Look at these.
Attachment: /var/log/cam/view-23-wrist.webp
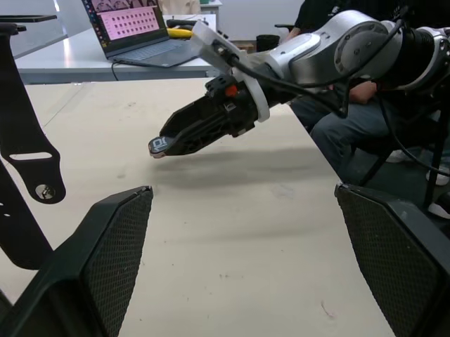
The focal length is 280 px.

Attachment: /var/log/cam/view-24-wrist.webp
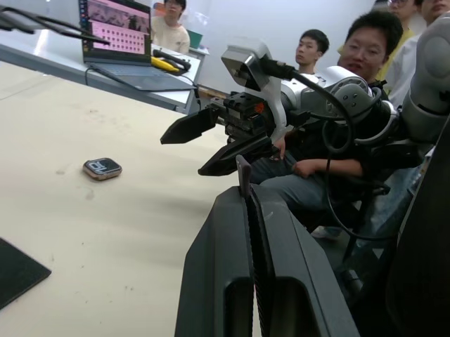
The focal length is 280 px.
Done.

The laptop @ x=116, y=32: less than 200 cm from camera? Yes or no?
yes

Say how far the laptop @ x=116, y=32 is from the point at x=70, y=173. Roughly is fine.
Going straight from the laptop @ x=116, y=32 to the point at x=70, y=173 covers 76 cm.

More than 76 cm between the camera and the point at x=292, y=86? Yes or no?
no

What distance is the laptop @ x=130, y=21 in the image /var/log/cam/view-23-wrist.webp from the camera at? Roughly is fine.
Relative to the camera, the laptop @ x=130, y=21 in the image /var/log/cam/view-23-wrist.webp sits at a depth of 89 cm.

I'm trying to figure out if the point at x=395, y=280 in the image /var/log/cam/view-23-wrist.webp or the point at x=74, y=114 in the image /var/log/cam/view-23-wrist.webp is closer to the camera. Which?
Comparing how far the point at x=395, y=280 in the image /var/log/cam/view-23-wrist.webp and the point at x=74, y=114 in the image /var/log/cam/view-23-wrist.webp are from the camera, the nearer is the point at x=395, y=280 in the image /var/log/cam/view-23-wrist.webp.

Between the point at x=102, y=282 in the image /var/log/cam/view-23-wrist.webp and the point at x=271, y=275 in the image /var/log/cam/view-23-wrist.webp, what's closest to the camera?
Between the point at x=102, y=282 in the image /var/log/cam/view-23-wrist.webp and the point at x=271, y=275 in the image /var/log/cam/view-23-wrist.webp, the one more in the foreground is the point at x=102, y=282 in the image /var/log/cam/view-23-wrist.webp.

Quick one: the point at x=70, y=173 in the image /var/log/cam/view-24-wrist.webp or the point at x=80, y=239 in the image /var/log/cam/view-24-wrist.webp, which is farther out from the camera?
Of the point at x=80, y=239 in the image /var/log/cam/view-24-wrist.webp and the point at x=70, y=173 in the image /var/log/cam/view-24-wrist.webp, the one with the larger depth is the point at x=70, y=173 in the image /var/log/cam/view-24-wrist.webp.

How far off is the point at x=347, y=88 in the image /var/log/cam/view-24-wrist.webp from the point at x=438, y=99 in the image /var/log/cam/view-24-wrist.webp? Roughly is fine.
From the point at x=438, y=99 in the image /var/log/cam/view-24-wrist.webp to the point at x=347, y=88 in the image /var/log/cam/view-24-wrist.webp it is 9 cm.

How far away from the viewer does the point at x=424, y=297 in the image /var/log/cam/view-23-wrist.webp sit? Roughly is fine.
The z-distance from the camera to the point at x=424, y=297 in the image /var/log/cam/view-23-wrist.webp is 6 cm.

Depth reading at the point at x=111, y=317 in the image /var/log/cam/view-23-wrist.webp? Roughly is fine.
The picture puts the point at x=111, y=317 in the image /var/log/cam/view-23-wrist.webp at a depth of 7 cm.

